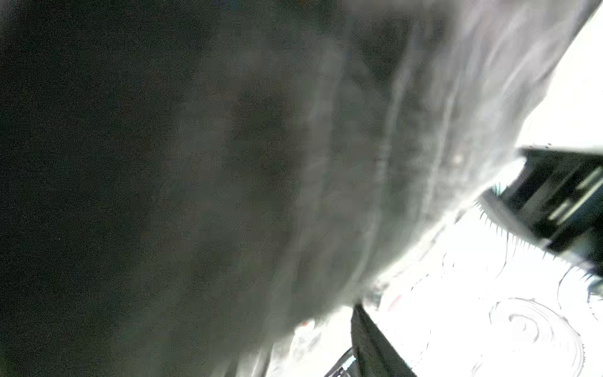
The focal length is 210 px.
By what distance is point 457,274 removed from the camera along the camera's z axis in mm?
624

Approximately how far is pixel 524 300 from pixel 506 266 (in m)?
0.080

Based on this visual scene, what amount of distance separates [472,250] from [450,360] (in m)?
0.318

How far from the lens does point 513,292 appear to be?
1.790ft

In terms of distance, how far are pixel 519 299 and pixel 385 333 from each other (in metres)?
0.401

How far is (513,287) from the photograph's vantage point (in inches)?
21.45

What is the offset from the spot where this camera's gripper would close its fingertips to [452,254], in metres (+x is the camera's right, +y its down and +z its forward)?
(0.465, 0.124, 0.541)

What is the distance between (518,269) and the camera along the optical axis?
54.0 cm

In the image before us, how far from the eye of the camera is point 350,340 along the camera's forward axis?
0.360 meters

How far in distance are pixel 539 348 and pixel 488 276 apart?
16.6 centimetres

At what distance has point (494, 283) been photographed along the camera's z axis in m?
0.570

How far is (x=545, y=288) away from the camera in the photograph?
1.669 feet

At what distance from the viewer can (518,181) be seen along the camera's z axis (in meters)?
0.143

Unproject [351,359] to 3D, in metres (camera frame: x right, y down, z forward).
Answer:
(0.113, 0.330, 0.442)

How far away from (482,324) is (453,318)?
0.219 ft

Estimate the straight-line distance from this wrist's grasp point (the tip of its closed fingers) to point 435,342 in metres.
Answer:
0.809

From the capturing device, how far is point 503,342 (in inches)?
21.80

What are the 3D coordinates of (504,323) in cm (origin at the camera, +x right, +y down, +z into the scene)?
(54.5, 32.4, 55.5)

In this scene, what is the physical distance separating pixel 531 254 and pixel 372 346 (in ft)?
2.392

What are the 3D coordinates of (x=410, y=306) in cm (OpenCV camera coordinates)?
(37.7, 36.1, 70.9)
